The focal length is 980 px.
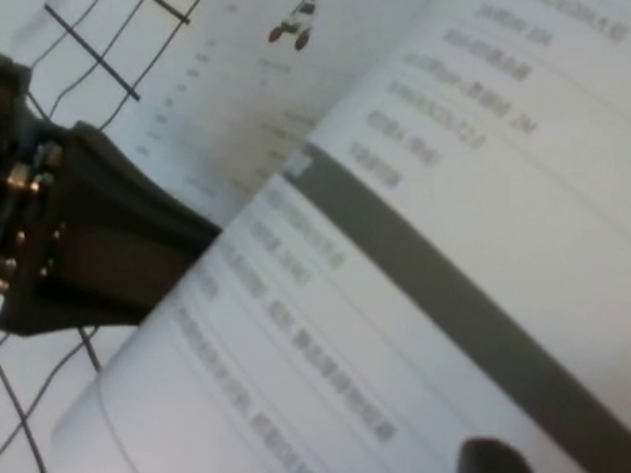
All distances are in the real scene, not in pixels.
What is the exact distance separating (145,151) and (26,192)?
125mm

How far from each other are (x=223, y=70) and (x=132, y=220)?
0.386 ft

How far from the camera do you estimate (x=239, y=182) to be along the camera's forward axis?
1.075 feet

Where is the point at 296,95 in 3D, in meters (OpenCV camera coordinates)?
(-0.006, -0.047, 0.325)

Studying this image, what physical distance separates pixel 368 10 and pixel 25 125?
0.382 feet

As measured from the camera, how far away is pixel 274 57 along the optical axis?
0.343 meters

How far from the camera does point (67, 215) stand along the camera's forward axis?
0.846 feet

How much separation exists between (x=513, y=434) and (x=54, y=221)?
0.502 ft

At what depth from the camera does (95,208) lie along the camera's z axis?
0.847 feet

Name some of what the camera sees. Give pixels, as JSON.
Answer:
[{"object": "page", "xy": [514, 160]}]

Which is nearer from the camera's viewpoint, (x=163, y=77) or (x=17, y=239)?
(x=17, y=239)

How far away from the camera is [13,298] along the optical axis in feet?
0.849

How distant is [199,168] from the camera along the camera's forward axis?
1.142 feet

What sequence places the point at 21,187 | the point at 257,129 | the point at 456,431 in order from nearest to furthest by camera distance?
the point at 456,431 < the point at 21,187 < the point at 257,129

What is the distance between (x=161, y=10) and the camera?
1.384 ft

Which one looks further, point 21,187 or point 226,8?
point 226,8

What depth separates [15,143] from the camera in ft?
0.837

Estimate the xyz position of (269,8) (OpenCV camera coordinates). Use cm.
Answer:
(-1.7, -8.2, 35.7)
